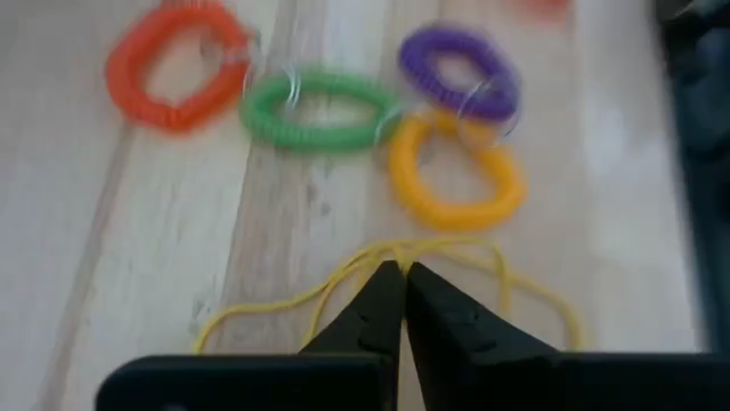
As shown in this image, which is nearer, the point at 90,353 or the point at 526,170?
the point at 90,353

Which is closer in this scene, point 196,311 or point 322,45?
point 196,311

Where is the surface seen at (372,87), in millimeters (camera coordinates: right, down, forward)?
(2, -49, 149)

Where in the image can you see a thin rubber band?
(364, 259)

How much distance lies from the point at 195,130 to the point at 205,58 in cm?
3.1

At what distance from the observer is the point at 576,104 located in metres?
0.171

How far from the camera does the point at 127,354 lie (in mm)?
120

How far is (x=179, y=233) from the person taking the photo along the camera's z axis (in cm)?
13.2

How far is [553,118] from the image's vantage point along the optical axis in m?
0.167

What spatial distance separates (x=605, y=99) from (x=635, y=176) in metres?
0.039

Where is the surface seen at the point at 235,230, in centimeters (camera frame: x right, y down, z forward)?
(-4.8, 0.8, 13.5)

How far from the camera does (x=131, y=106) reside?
134mm

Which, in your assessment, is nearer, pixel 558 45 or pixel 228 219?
pixel 228 219

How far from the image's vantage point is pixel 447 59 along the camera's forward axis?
0.538 feet

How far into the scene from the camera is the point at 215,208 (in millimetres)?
135

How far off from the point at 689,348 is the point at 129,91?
24.2 cm

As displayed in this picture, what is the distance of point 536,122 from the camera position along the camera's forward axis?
6.50 inches

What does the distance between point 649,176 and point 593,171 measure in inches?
1.13
